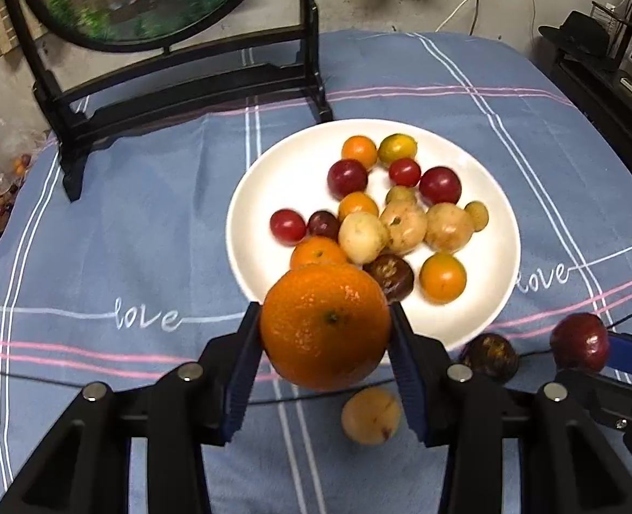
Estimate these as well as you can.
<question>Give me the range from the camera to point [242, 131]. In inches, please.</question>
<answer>roughly 14.9 in</answer>
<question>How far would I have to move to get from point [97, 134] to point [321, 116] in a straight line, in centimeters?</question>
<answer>roughly 30.2 cm</answer>
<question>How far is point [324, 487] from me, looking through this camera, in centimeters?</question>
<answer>roughly 19.6 cm</answer>
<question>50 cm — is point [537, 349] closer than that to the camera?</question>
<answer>yes</answer>
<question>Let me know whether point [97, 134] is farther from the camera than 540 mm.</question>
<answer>no</answer>
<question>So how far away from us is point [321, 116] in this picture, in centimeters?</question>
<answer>roughly 36.4 cm</answer>
